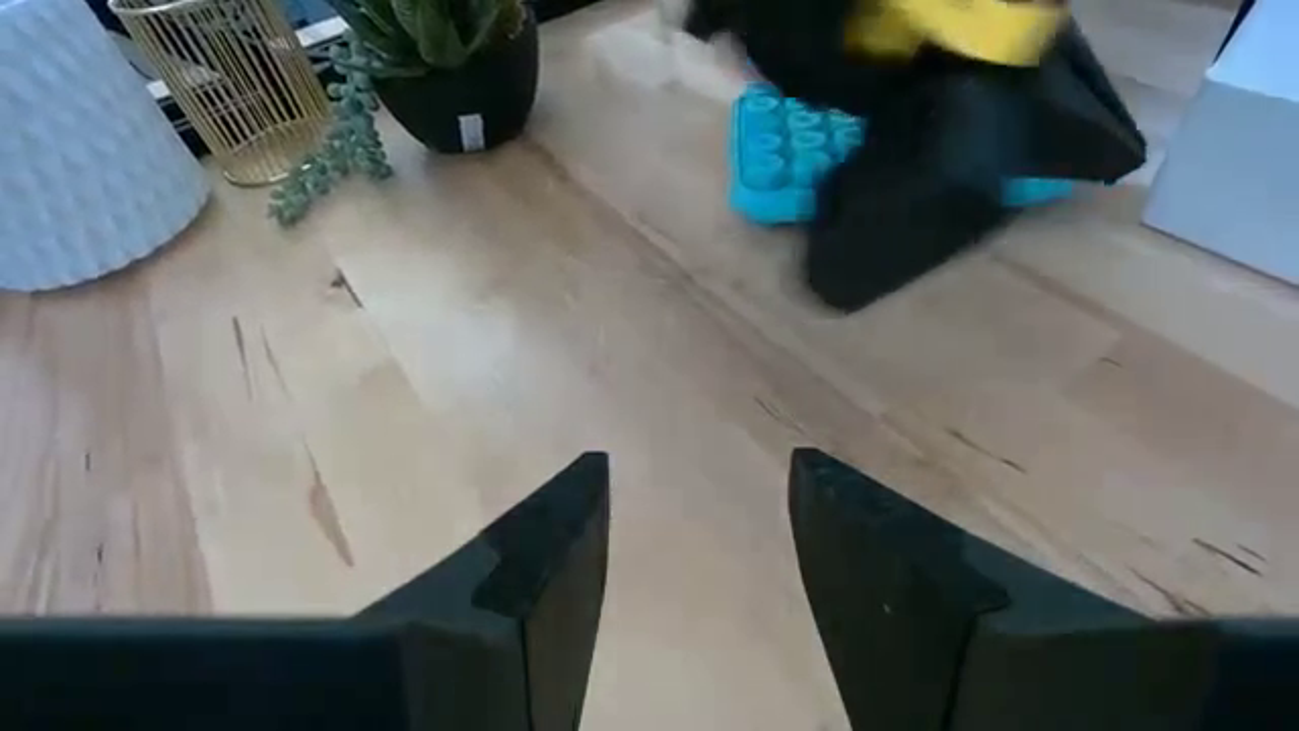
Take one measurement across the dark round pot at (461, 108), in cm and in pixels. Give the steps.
Physical size: about 8.2 cm
Edge pixels: (404, 127), (537, 67)
Apparent size = sqrt((537 - 404)^2 + (127 - 67)^2) = 146 px
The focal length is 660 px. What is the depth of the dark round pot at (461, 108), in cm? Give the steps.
Depth = focal length * physical size / apparent size = 660 * 8.2 / 146 = 37.1 cm
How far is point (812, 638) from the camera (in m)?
0.178
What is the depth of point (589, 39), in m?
0.480
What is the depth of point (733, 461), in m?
0.220
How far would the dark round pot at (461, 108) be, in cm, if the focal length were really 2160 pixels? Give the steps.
Depth = focal length * physical size / apparent size = 2160 * 8.2 / 146 = 121.3 cm
